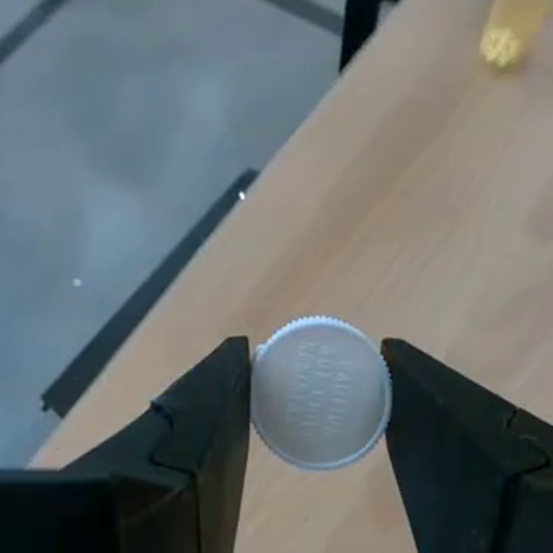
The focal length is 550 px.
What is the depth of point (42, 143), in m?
1.530
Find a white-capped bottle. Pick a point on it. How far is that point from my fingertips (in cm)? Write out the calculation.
Where the fingertips would meet: at (325, 365), depth ~ 11.0 cm
White-capped bottle: at (319, 391), depth ~ 9.8 cm
Forward = object depth - fingertip depth = 9.8 - 11.0 = -1.2 cm
Right of the fingertips ~ -0.2 cm
Down from the fingertips ~ 0.3 cm
Straight-line distance = sqrt(forward**2 + right**2 + down**2) = sqrt((-1.2)**2 + (-0.2)**2 + 0.3**2) = 1.3 cm
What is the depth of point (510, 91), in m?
0.278
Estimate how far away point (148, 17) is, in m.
1.673
